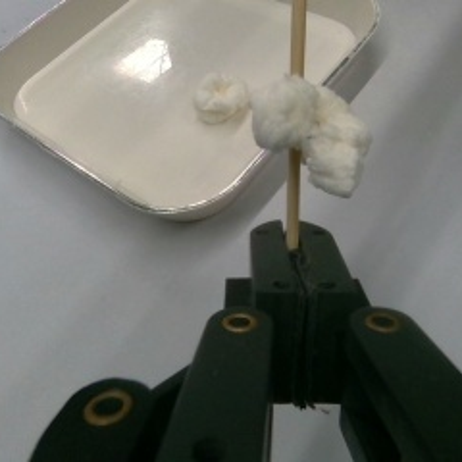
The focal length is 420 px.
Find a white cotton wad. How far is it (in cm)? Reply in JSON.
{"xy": [220, 97], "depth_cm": 17.6}
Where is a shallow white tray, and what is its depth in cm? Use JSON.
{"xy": [89, 81], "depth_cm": 20.9}
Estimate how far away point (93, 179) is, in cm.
15.7
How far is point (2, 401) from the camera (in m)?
0.14
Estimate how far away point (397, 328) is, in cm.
6.9
